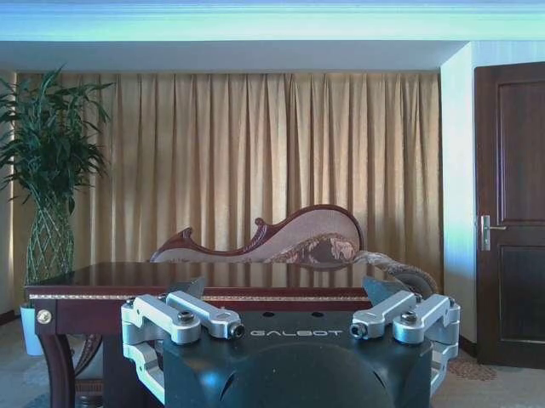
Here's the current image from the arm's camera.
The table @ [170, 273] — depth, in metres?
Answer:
~1.224 metres
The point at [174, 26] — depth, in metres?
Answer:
~2.400 metres
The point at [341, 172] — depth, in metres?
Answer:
~3.208 metres
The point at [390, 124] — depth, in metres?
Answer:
~3.209 metres
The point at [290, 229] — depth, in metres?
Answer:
~2.610 metres
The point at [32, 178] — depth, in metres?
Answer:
~2.413 metres
